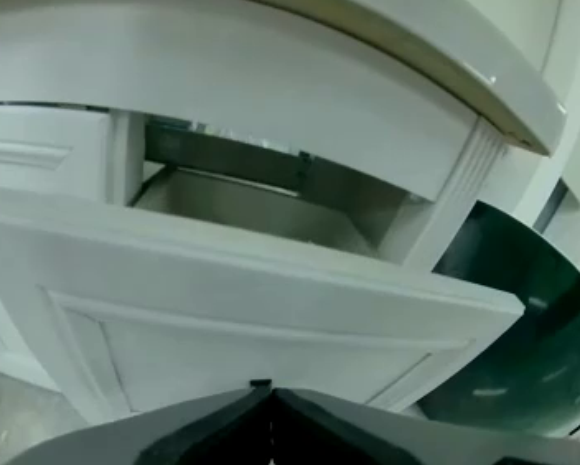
The point at (346,83) lies at roughly 6.7 inches from the camera.
The distance from the point at (246,56) to the point at (384,221) is 8.6 inches.
The distance of the point at (475,155) from the point at (388,164) is about 3.7 inches.
From the lens, the point at (384,221) is about 11.2 inches away.
Comparing how far the point at (388,164) and the point at (383,221) are from the camera, the nearer is the point at (388,164).
